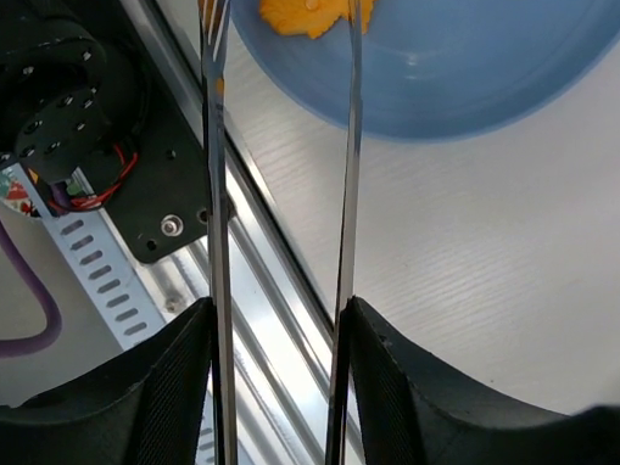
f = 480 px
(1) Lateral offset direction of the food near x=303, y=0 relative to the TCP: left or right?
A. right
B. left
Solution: A. right
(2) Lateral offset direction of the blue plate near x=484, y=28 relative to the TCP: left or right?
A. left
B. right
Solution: B. right
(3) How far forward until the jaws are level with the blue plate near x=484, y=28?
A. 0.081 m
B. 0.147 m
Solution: B. 0.147 m
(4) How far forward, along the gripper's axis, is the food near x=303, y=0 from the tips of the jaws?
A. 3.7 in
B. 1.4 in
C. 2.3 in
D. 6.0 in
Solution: D. 6.0 in
